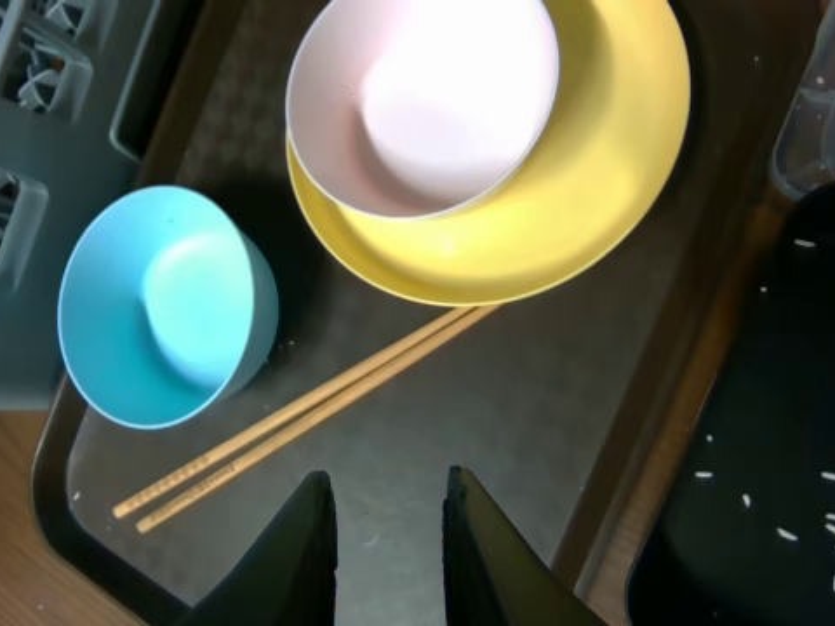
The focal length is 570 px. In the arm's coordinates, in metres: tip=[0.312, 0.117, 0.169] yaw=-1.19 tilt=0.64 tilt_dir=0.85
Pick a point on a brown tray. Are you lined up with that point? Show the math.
Brown tray: at (531, 402)
Where the gripper would land if lowered vertically: (502, 436)
Error right in the image ~ 0.013 m
Error up in the image ~ 0.015 m
Image right, in the arm's axes = (cos(yaw), sin(yaw)) = (cos(-1.19), sin(-1.19)) = (0.372, -0.928)
Image up, in the arm's axes = (-sin(yaw), cos(yaw)) = (0.928, 0.372)
Move = error right * image right + error up * image up = 0.013 * (0.372, -0.928) + 0.015 * (0.928, 0.372) = (0.019, -0.006) m
New position = tip + move = (0.312, 0.117) + (0.019, -0.006) = (0.331, 0.111) m
Length of the move = sqrt(0.019**2 + (-0.006)**2) = 0.01992 m
Lined up (within 0.02 m)? 0.01992 < 0.02, so yes
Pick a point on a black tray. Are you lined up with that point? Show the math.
Black tray: at (809, 390)
Where the gripper would land if lowered vertically: (502, 436)
Error right in the image ~ 0.121 m
Error up in the image ~ 0.022 m
Image right, in the arm's axes = (cos(yaw), sin(yaw)) = (cos(-1.19), sin(-1.19)) = (0.372, -0.928)
Image up, in the arm's axes = (-sin(yaw), cos(yaw)) = (0.928, 0.372)
Move = error right * image right + error up * image up = 0.121 * (0.372, -0.928) + 0.022 * (0.928, 0.372) = (0.065, -0.104) m
New position = tip + move = (0.312, 0.117) + (0.065, -0.104) = (0.377, 0.013) m
Length of the move = sqrt(0.065**2 + (-0.104)**2) = 0.123 m
Lined up (within 0.02 m)? 0.123 >= 0.02, so no
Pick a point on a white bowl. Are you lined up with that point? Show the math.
White bowl: at (423, 89)
Where the gripper would land if lowered vertically: (502, 436)
Error right in the image ~ -0.034 m
Error up in the image ~ 0.171 m
Image right, in the arm's axes = (cos(yaw), sin(yaw)) = (cos(-1.19), sin(-1.19)) = (0.372, -0.928)
Image up, in the arm's axes = (-sin(yaw), cos(yaw)) = (0.928, 0.372)
Move = error right * image right + error up * image up = -0.034 * (0.372, -0.928) + 0.171 * (0.928, 0.372) = (0.146, 0.095) m
New position = tip + move = (0.312, 0.117) + (0.146, 0.095) = (0.458, 0.212) m
Length of the move = sqrt(0.146**2 + 0.095**2) = 0.174 m
Lined up (within 0.02 m)? 0.174 >= 0.02, so no
